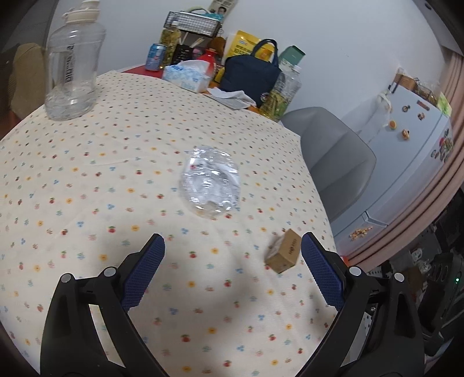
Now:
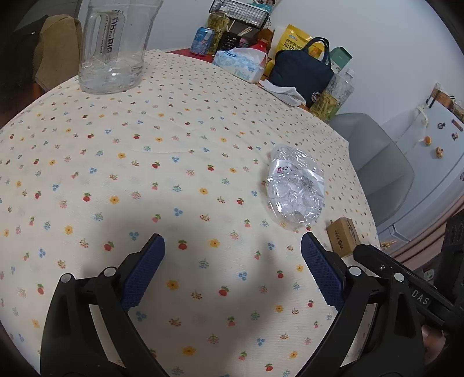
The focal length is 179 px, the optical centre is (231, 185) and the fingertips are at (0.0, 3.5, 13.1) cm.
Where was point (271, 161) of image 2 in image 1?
[188, 160]
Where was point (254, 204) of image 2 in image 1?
[173, 198]
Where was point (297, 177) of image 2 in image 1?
[212, 171]
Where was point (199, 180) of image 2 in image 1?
[129, 182]
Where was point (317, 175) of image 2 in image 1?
[230, 168]
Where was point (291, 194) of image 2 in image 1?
[205, 186]
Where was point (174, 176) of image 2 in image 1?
[110, 181]
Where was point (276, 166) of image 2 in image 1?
[189, 164]
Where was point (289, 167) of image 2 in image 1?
[203, 164]
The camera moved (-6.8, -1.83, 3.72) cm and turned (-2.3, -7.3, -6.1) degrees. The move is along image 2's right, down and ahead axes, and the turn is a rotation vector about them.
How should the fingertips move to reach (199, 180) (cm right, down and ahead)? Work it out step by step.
Same point in image 1: (129, 182)
Lens distortion: too large to triangulate
Depth ≈ 16.9 cm
Right of the camera = (x - centre x) · depth / focal length = (199 - 231) · 16.9 / 179 = -3.0 cm
Down from the camera = (y - centre y) · depth / focal length = (180 - 185) · 16.9 / 179 = -0.5 cm
From the fingertips = (right, down, depth) - fingertips = (-3.0, -0.5, 16.9) - (0.0, 3.5, 13.1) = (-3.0, -4.0, 3.8) cm
Between the fingers? no
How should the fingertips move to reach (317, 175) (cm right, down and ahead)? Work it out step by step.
Same point in image 1: (230, 168)
Lens distortion: too large to triangulate
Depth ≈ 18.7 cm
Right of the camera ≈ 9.8 cm
Down from the camera ≈ -1.1 cm
From the fingertips = (right, down, depth) - fingertips = (9.8, -1.1, 18.7) - (0.0, 3.5, 13.1) = (9.8, -4.6, 5.6) cm
Between the fingers? no
